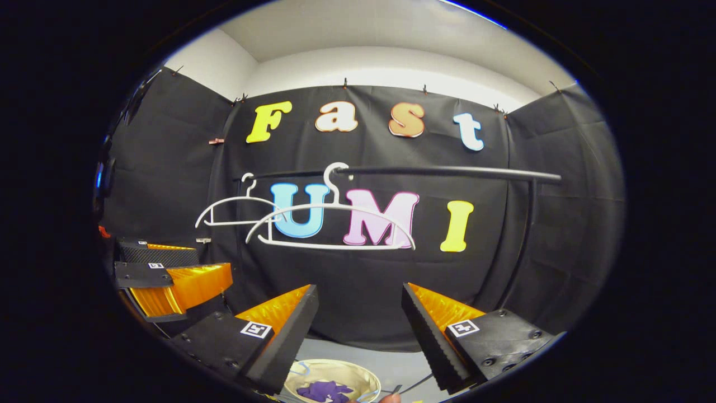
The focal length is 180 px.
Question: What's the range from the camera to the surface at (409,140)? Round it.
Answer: 87 cm.

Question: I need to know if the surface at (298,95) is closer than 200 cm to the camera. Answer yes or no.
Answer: Yes.

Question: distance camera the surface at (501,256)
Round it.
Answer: 81 cm.

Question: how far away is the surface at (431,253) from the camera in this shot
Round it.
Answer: 88 cm.

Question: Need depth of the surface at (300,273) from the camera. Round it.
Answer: 94 cm.

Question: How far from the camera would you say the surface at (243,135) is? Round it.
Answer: 86 cm.

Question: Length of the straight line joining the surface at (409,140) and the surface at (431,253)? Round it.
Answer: 69 cm.

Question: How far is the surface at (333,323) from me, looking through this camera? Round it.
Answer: 96 cm.

